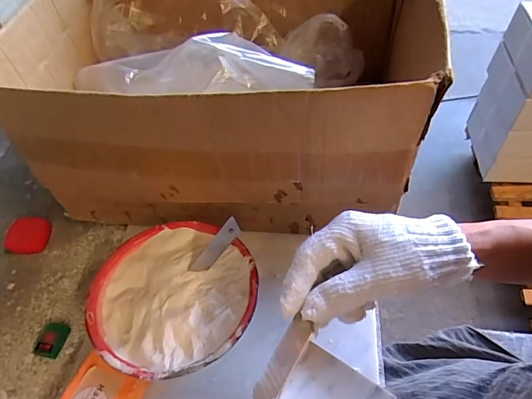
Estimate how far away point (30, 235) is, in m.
0.491
